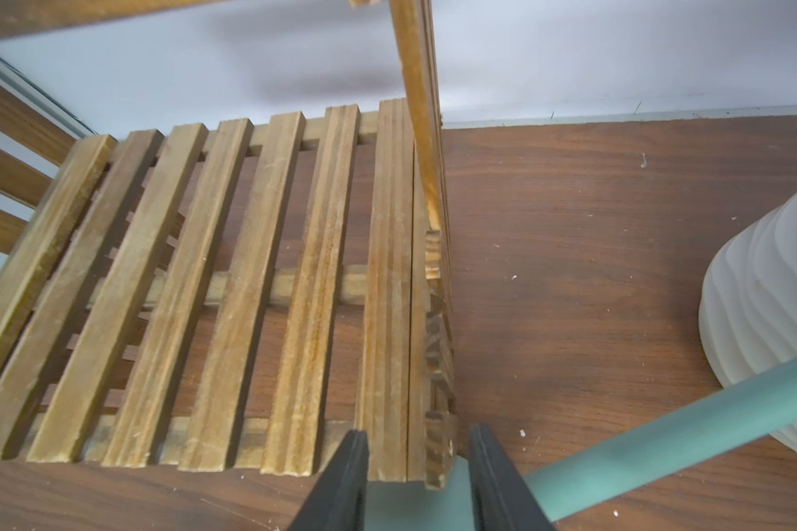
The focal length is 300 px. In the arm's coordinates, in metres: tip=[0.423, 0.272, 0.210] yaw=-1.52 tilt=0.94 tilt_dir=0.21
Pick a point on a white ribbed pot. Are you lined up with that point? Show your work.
White ribbed pot: at (762, 317)
Spot straight below the gripper: (418, 441)
Error right in the picture ≈ 0.205 m
Error up in the picture ≈ 0.066 m
Picture right, in the arm's axes = (cos(yaw), sin(yaw)) = (cos(-1.52), sin(-1.52)) = (0.051, -0.999)
Picture up, in the arm's axes = (-sin(yaw), cos(yaw)) = (0.999, 0.051)
Move = error right · picture right + error up · picture up = 0.205 · (0.051, -0.999) + 0.066 · (0.999, 0.051) = (0.076, -0.201) m
Target = tip + move = (0.423, 0.272) + (0.076, -0.201) = (0.499, 0.071) m
Length of the move = √(0.076² + (-0.201)²) = 0.215 m
Lined up (within 0.02 m)? 0.215 ≥ 0.02, so no
